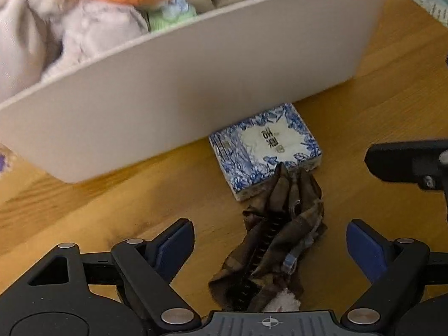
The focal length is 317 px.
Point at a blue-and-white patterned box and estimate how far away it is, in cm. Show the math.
Pixel: (266, 148)
Edges: (220, 169), (309, 131)
Size in the image = √((309 - 220)² + (169 - 131)²) = 97 px
Physical size ≈ 6.5 cm
Depth = focal length · physical size / size in the image = 317 · 6.5 / 97 = 21.2 cm
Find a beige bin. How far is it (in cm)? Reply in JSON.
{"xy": [204, 71], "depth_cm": 15.9}
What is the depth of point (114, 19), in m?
0.146
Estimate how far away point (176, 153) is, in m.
0.230
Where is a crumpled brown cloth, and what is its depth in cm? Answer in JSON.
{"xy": [272, 240], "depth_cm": 15.7}
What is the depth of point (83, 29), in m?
0.134
